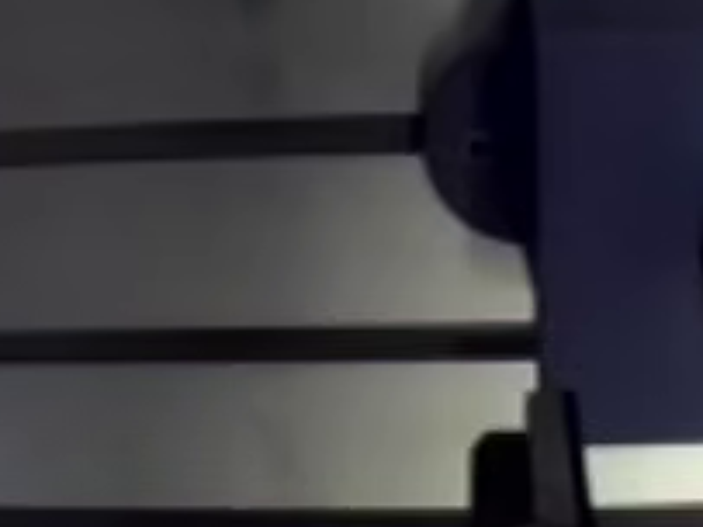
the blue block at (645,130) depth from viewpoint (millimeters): 209
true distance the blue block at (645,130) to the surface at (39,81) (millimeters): 143
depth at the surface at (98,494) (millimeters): 330
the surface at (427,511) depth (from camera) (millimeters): 331
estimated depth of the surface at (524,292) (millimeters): 299
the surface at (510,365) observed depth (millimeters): 306
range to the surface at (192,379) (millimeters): 316
